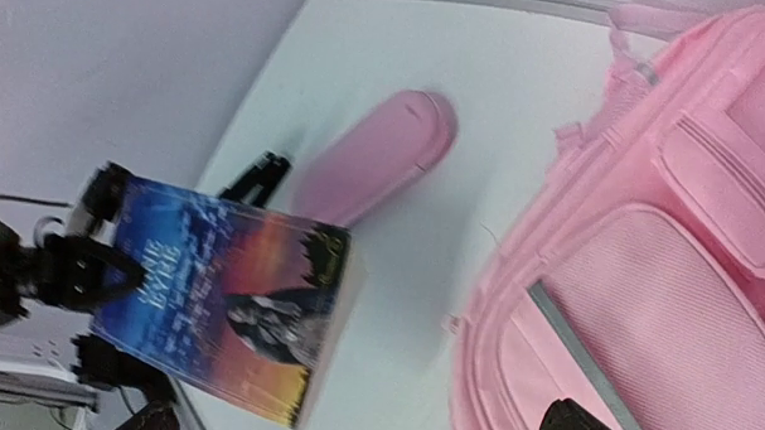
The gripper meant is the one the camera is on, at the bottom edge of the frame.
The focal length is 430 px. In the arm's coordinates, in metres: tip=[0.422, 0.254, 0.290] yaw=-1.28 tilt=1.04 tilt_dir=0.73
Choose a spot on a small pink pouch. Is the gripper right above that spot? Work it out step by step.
Small pink pouch: pixel (407, 134)
Where the gripper would land: (547, 399)
Error right in the image ≈ -0.124 m
Error up in the image ≈ 0.273 m
Image right, in the arm's axes = (cos(yaw), sin(yaw)) = (cos(-1.28), sin(-1.28)) = (0.287, -0.958)
Image up, in the arm's axes = (-sin(yaw), cos(yaw)) = (0.958, 0.287)
Move = error right · image right + error up · image up = -0.124 · (0.287, -0.958) + 0.273 · (0.958, 0.287) = (0.226, 0.197) m
New position = tip + move = (0.422, 0.254) + (0.226, 0.197) = (0.648, 0.451) m
Length of the move = √(0.226² + 0.197²) = 0.300 m
Lined up (within 0.02 m)? 0.300 ≥ 0.02, so no
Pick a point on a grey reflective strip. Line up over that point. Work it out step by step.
Grey reflective strip: pixel (537, 291)
Where the gripper would land: (547, 399)
Error right in the image ≈ 0.002 m
Error up in the image ≈ 0.066 m
Image right, in the arm's axes = (cos(yaw), sin(yaw)) = (cos(-1.28), sin(-1.28)) = (0.287, -0.958)
Image up, in the arm's axes = (-sin(yaw), cos(yaw)) = (0.958, 0.287)
Move = error right · image right + error up · image up = 0.002 · (0.287, -0.958) + 0.066 · (0.958, 0.287) = (0.064, 0.017) m
New position = tip + move = (0.422, 0.254) + (0.064, 0.017) = (0.486, 0.271) m
Length of the move = √(0.064² + 0.017²) = 0.066 m
Lined up before the move (within 0.02 m)? 0.066 ≥ 0.02, so no
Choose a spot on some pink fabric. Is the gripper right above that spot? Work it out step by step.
Pink fabric: pixel (645, 235)
Where the gripper would land: (547, 399)
Error right in the image ≈ 0.075 m
Error up in the image ≈ 0.087 m
Image right, in the arm's axes = (cos(yaw), sin(yaw)) = (cos(-1.28), sin(-1.28)) = (0.287, -0.958)
Image up, in the arm's axes = (-sin(yaw), cos(yaw)) = (0.958, 0.287)
Move = error right · image right + error up · image up = 0.075 · (0.287, -0.958) + 0.087 · (0.958, 0.287) = (0.105, -0.047) m
New position = tip + move = (0.422, 0.254) + (0.105, -0.047) = (0.527, 0.207) m
Length of the move = √(0.105² + (-0.047)²) = 0.115 m
Lined up (within 0.02 m)? 0.115 ≥ 0.02, so no
